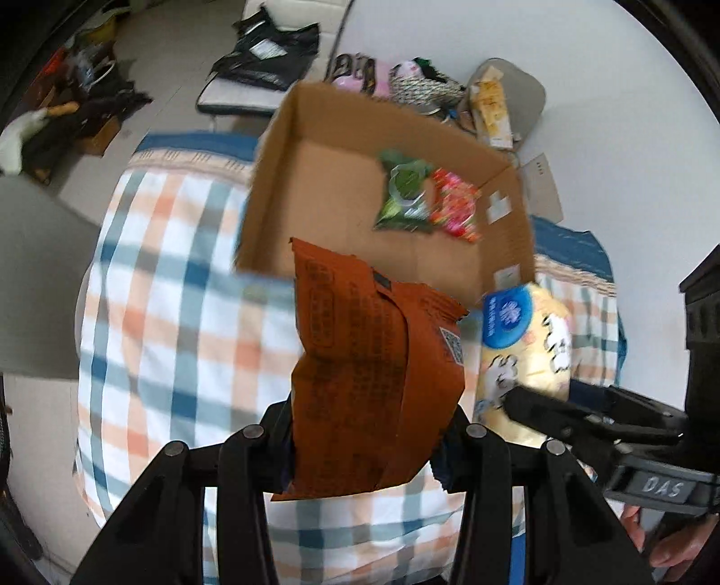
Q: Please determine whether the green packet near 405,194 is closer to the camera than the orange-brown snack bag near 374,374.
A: nope
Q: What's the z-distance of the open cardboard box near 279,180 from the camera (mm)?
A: about 309 mm
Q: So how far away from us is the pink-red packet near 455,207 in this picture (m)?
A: about 0.353 m
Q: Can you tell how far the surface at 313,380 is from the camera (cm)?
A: about 7.3 cm
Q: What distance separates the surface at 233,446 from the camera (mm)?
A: about 67 mm
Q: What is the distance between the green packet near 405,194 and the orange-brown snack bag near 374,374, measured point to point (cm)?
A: about 30.3 cm
